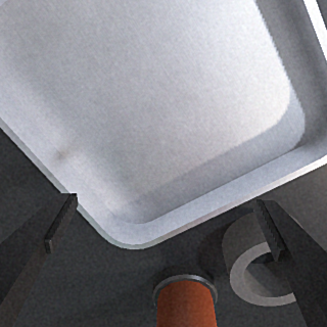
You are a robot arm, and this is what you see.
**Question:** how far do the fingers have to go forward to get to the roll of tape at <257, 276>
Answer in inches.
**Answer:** That'd be 6.2 in.

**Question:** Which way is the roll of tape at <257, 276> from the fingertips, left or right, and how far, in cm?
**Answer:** Roughly 11.4 cm right for the roll of tape at <257, 276>.

